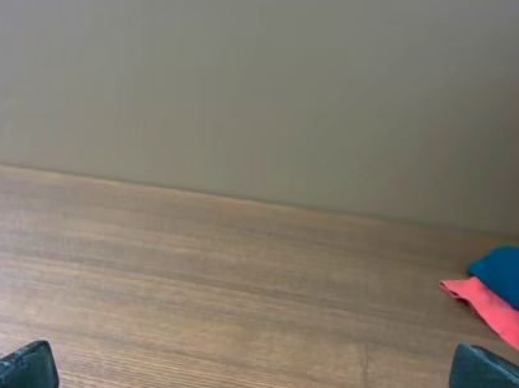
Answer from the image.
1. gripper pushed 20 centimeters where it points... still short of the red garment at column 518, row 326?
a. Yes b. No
a
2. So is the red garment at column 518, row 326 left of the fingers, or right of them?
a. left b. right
b
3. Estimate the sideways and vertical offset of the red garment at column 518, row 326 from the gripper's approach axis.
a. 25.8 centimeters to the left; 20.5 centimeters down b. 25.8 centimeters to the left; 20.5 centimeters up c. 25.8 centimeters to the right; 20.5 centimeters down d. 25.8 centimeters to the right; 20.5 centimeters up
c
